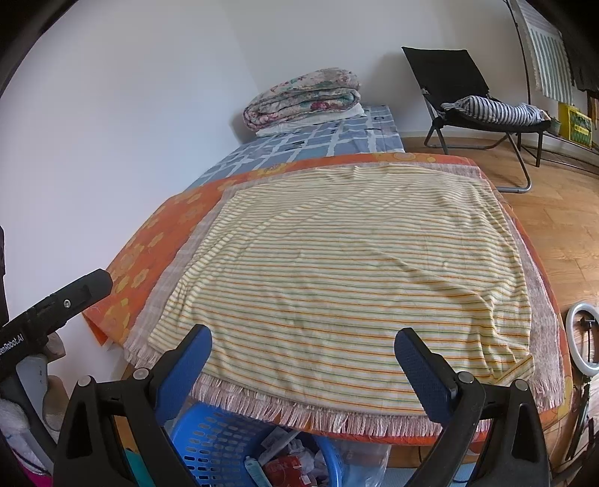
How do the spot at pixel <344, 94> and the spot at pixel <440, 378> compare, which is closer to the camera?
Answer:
spot at pixel <440, 378>
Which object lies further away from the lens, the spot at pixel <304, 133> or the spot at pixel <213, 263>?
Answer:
spot at pixel <304, 133>
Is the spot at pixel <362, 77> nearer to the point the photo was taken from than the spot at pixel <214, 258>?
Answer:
No.
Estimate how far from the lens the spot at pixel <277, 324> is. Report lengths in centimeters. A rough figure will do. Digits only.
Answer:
27
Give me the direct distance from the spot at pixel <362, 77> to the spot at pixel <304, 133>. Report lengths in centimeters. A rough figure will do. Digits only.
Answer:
86
